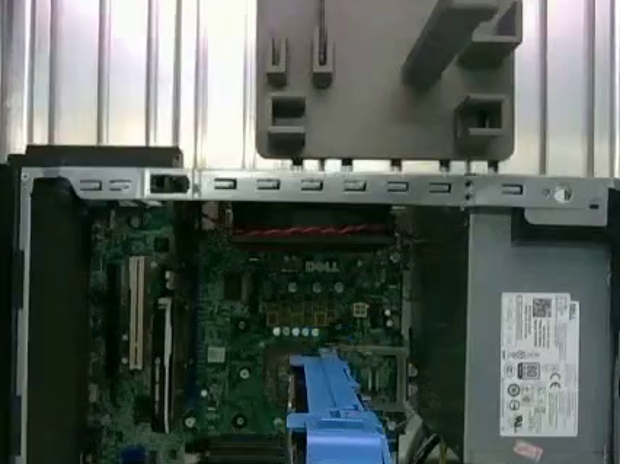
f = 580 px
* **nearer the camera, pixel [66, 125] or pixel [520, 197]:** Pixel [520, 197]
* **pixel [606, 130] distance from lens:** 49 cm
* **distance camera to pixel [195, 344]:** 43 cm
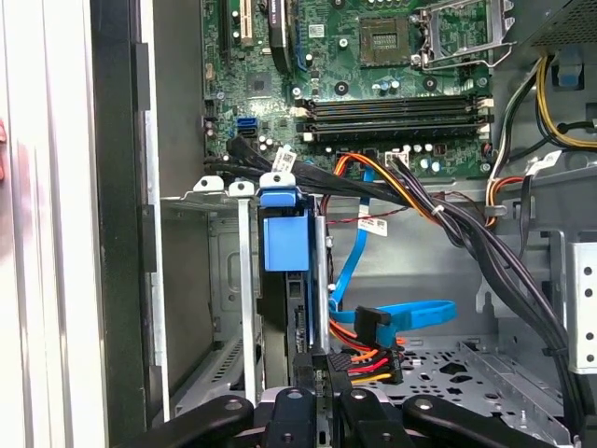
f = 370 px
* **nearer the camera, pixel [276, 356] or pixel [189, 267]:** Pixel [276, 356]
* **pixel [222, 198] distance from lens:** 20 cm
* **distance camera to pixel [297, 268]:** 18 cm
